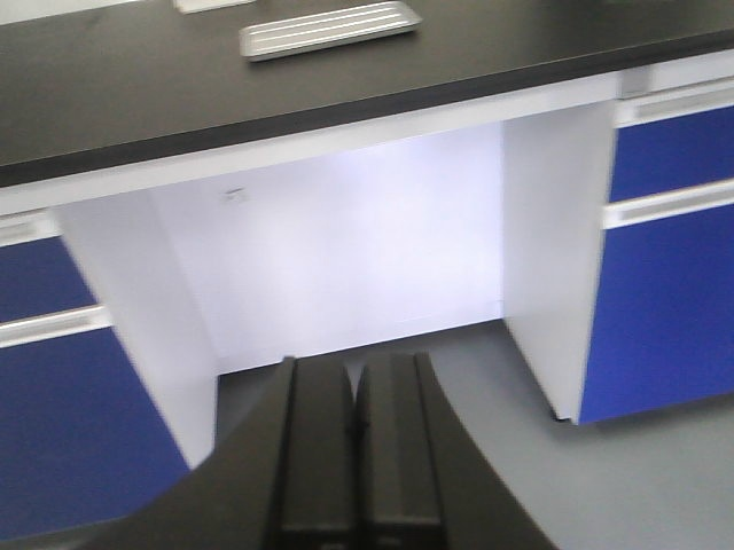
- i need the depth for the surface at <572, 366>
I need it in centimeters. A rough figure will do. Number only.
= 100
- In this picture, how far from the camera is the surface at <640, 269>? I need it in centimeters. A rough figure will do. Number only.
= 82
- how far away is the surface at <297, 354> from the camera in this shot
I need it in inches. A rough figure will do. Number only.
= 54
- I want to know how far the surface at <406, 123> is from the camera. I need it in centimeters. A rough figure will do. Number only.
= 63
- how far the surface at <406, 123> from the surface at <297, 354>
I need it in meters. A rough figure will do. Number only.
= 0.85
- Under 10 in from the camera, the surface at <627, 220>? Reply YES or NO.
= NO
